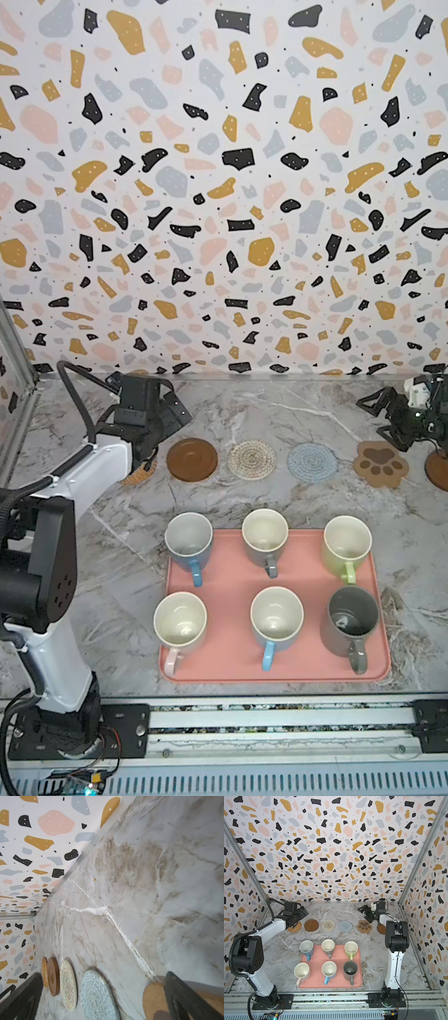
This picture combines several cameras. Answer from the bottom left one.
So is the paw coaster at (154, 997) left of the fingers, or right of them?
right
In the direction the fingers point, how far is the paw coaster at (154, 997) ahead of the jaws? In cm, please.
1.2
